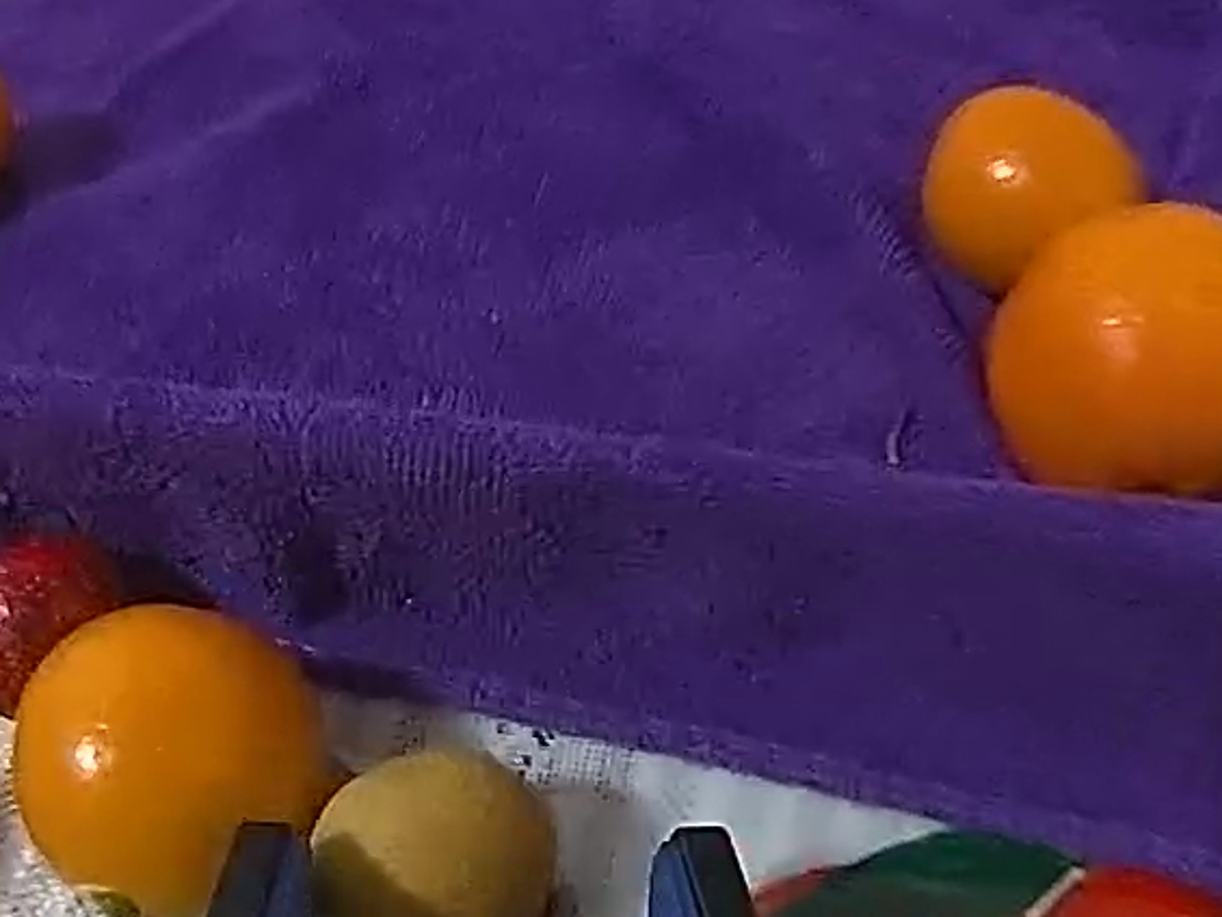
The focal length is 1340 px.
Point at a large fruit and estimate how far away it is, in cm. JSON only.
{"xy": [171, 729], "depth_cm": 12.7}
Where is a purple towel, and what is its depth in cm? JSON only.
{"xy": [448, 269], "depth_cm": 20.0}
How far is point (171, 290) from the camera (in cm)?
20.5
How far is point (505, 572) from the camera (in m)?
0.139
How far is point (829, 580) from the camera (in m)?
0.127
